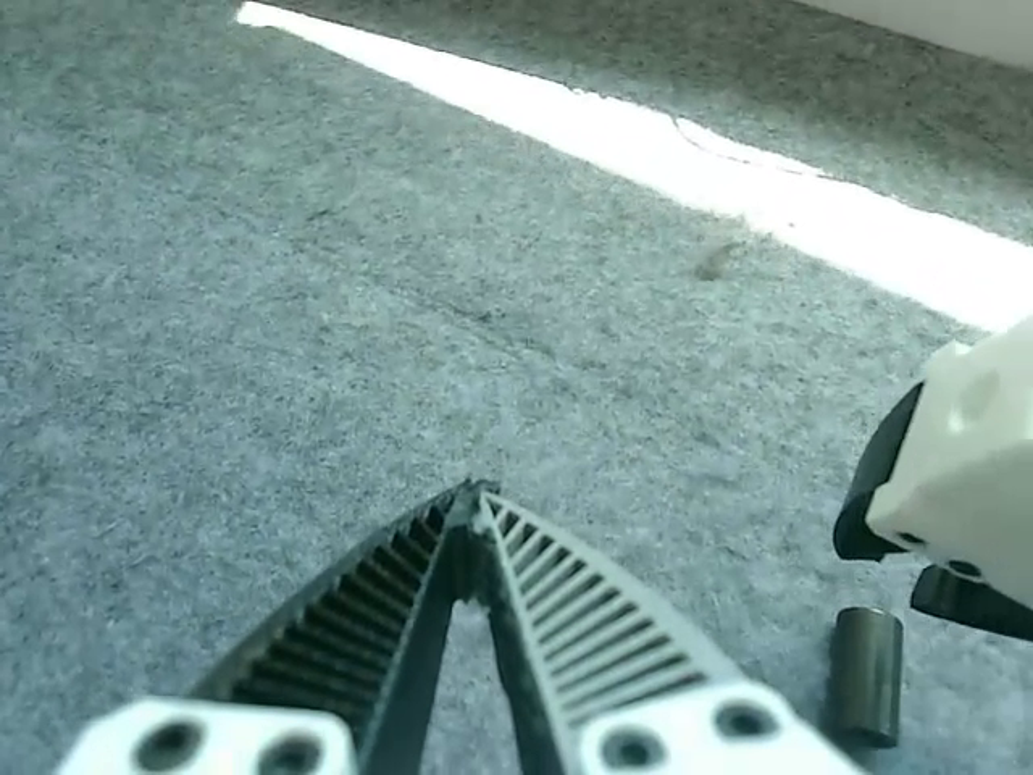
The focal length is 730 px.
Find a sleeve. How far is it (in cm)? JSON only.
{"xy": [865, 675], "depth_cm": 20.0}
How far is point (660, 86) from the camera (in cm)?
36.5
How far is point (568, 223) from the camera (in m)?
0.309
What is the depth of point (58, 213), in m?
0.301
